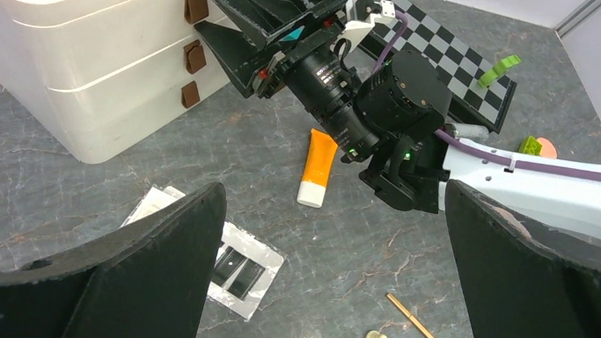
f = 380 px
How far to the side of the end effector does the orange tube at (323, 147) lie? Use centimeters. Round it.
2 centimeters to the left
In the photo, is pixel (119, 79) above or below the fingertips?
above
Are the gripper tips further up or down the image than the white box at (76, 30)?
down
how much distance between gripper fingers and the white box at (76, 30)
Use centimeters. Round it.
about 25 centimeters
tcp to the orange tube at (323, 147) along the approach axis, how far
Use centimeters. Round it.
about 26 centimeters
